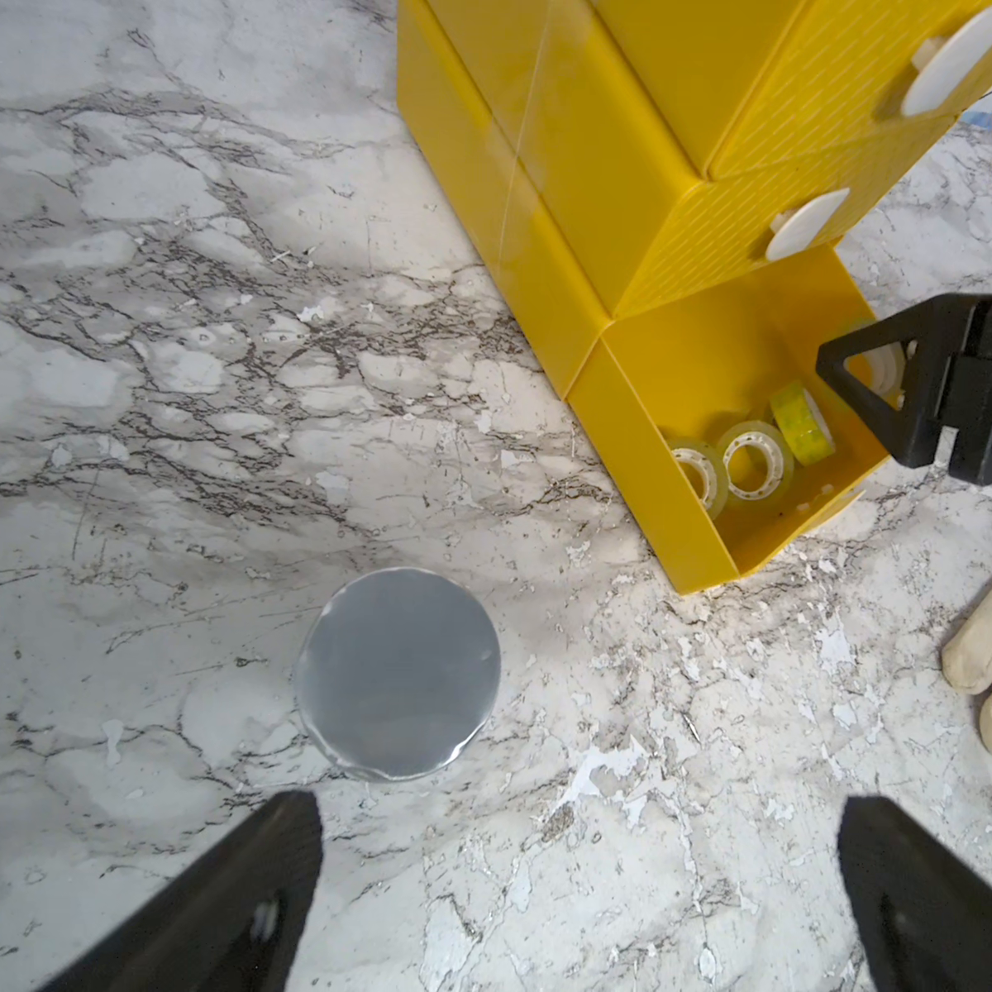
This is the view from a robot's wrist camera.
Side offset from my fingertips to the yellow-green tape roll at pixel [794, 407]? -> The left/right gap between the gripper fingers and the yellow-green tape roll at pixel [794, 407] measures 12.1 centimetres to the right.
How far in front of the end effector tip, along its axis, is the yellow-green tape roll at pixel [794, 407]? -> Along the tool axis, the yellow-green tape roll at pixel [794, 407] sits beyond the tool tip by 23.7 centimetres.
